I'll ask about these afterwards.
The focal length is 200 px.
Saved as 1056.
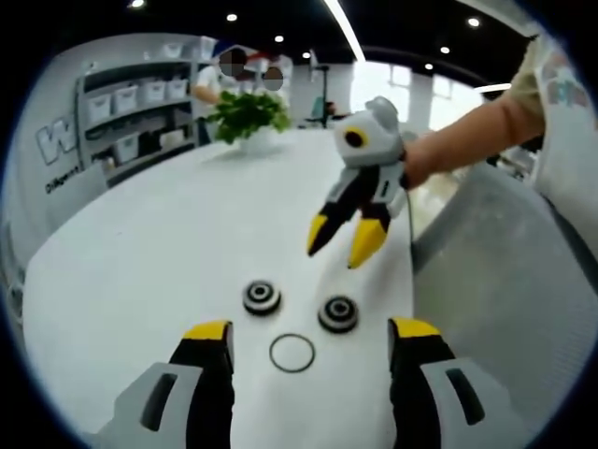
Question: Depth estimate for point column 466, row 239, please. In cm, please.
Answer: 21.5 cm

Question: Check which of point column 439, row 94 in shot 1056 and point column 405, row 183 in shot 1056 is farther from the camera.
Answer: point column 439, row 94 in shot 1056

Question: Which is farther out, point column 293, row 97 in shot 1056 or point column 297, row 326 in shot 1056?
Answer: point column 293, row 97 in shot 1056

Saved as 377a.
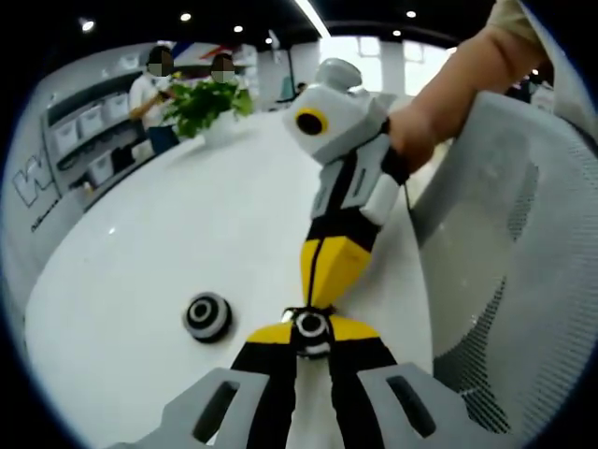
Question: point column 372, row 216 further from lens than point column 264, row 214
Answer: no

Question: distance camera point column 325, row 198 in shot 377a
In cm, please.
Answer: 16.2 cm

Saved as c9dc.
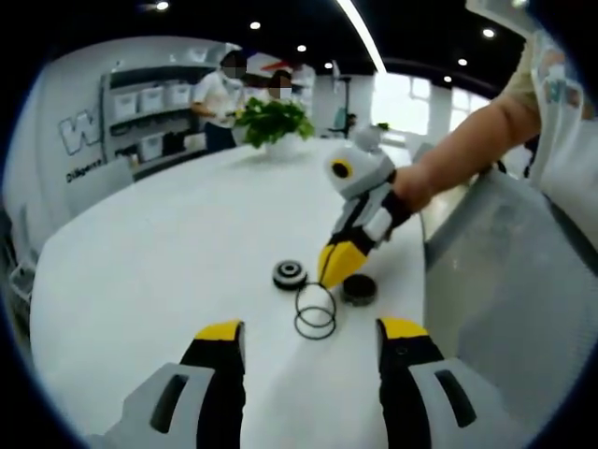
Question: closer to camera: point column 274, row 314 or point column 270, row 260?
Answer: point column 274, row 314

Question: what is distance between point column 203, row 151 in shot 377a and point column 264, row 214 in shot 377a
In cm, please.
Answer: 60.4 cm

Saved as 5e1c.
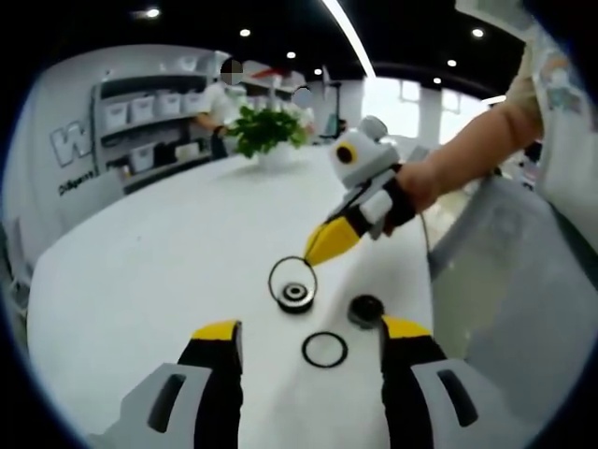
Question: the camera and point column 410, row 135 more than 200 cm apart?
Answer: yes

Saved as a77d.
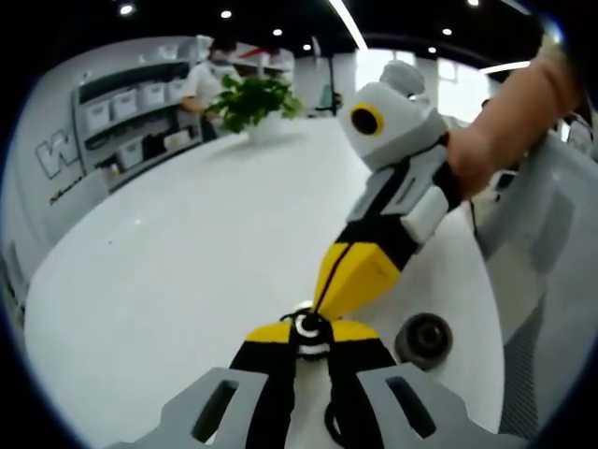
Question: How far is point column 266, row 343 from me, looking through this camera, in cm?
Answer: 7.9 cm

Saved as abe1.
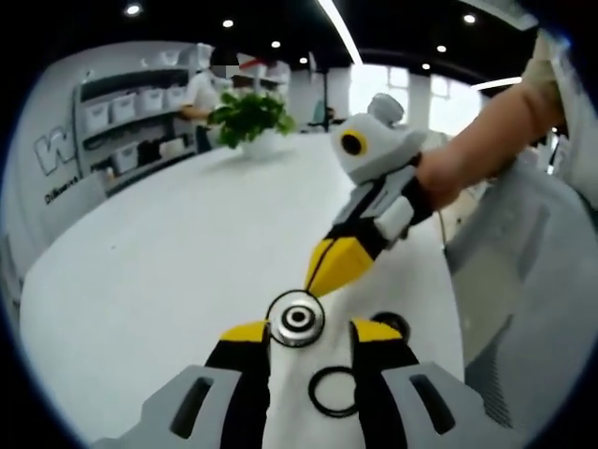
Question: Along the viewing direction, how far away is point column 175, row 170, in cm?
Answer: 78.3 cm

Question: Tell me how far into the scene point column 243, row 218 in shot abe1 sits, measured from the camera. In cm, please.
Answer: 35.2 cm

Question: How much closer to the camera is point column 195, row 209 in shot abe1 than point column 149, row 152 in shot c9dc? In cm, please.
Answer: 115.4 cm

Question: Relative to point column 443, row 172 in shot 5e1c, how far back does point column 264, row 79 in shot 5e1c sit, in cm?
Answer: 243.6 cm

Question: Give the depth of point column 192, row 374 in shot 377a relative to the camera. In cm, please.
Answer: 10.5 cm

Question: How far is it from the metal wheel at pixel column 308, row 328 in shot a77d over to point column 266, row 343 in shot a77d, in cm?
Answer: 4.6 cm

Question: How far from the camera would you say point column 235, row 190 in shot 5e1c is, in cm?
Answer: 61.4 cm

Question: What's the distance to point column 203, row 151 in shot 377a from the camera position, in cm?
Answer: 65.8 cm

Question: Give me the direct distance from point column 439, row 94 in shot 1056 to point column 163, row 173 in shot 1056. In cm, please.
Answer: 547.5 cm

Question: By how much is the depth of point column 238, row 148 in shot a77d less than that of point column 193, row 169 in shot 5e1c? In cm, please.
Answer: 29.4 cm

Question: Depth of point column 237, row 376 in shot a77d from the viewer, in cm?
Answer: 5.3 cm

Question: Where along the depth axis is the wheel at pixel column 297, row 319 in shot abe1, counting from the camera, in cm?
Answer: 15.9 cm

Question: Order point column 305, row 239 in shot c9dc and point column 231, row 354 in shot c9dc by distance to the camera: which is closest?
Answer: point column 231, row 354 in shot c9dc

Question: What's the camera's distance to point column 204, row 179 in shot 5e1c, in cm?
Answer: 78.6 cm

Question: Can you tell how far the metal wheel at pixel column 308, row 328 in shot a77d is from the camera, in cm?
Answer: 11.8 cm

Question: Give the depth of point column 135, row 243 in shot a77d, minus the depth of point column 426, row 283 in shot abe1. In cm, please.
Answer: 3.5 cm

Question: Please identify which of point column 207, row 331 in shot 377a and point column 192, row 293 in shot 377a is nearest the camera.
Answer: point column 207, row 331 in shot 377a

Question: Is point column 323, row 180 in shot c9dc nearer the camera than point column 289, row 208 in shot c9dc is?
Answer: no

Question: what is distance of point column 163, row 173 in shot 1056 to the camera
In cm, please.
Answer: 67.5 cm

